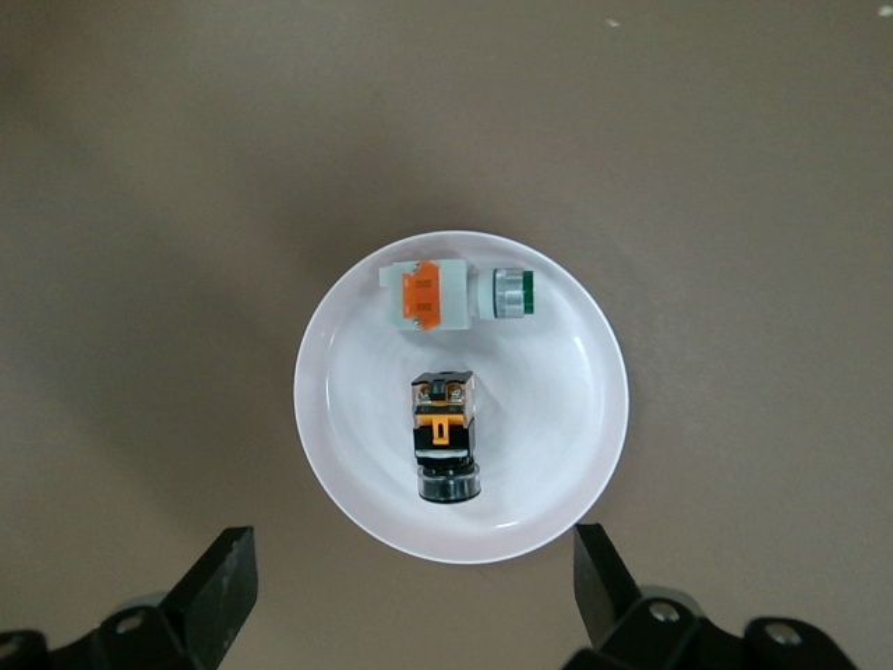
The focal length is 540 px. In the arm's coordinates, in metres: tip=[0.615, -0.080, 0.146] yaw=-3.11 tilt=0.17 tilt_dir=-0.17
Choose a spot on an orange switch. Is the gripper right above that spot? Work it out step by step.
Orange switch: at (445, 436)
Spot straight below the gripper: (465, 434)
Offset right in the picture ≈ -0.009 m
Offset up in the picture ≈ -0.001 m
Picture right, in the arm's axes = (cos(yaw), sin(yaw)) = (cos(-3.11), sin(-3.11)) = (-1.000, -0.032)
Picture up, in the arm's axes = (-sin(yaw), cos(yaw)) = (0.032, -1.000)
Move = offset right * picture right + offset up * picture up = -0.009 * (-1.000, -0.032) + (-0.001) * (0.032, -1.000) = (0.009, 0.001) m
New position = tip + move = (0.615, -0.080) + (0.009, 0.001) = (0.624, -0.079) m
Distance to move = sqrt(0.009^2 + 0.001^2) = 0.009 m
Lined up (within 0.02 m)? 0.009 < 0.02, so yes
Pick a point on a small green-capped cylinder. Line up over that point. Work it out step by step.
Small green-capped cylinder: at (512, 295)
Spot straight below the gripper: (465, 434)
Offset right in the picture ≈ 0.024 m
Offset up in the picture ≈ 0.071 m
Picture right, in the arm's axes = (cos(yaw), sin(yaw)) = (cos(-3.11), sin(-3.11)) = (-1.000, -0.032)
Picture up, in the arm's axes = (-sin(yaw), cos(yaw)) = (0.032, -1.000)
Move = offset right * picture right + offset up * picture up = 0.024 * (-1.000, -0.032) + 0.071 * (0.032, -1.000) = (-0.022, -0.072) m
New position = tip + move = (0.615, -0.080) + (-0.022, -0.072) = (0.593, -0.152) m
Distance to move = sqrt((-0.022)^2 + (-0.072)^2) = 0.075 m
Lined up already (within 0.02 m)? 0.075 >= 0.02, so no
